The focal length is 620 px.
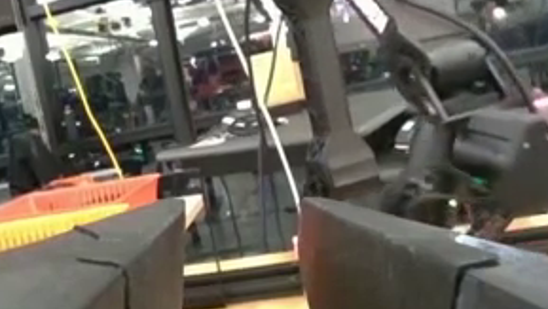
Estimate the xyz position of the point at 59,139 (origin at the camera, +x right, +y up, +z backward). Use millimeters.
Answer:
(-883, 61, -2424)

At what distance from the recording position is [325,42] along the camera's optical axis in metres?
0.694

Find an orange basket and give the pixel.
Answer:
(84, 196)

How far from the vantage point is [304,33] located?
2.260 feet

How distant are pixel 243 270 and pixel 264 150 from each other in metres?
0.290

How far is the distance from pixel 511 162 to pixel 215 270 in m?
0.415

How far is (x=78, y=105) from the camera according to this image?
2473 mm

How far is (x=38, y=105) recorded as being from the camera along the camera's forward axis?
95.26 inches

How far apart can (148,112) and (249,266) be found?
191.7cm

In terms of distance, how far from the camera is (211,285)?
78.7cm

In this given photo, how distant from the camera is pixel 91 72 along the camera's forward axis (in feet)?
8.485

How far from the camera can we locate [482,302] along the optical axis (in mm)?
63

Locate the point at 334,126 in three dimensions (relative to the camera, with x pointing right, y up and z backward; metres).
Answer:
(0.065, 0.033, -0.710)

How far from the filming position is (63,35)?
8.396 ft
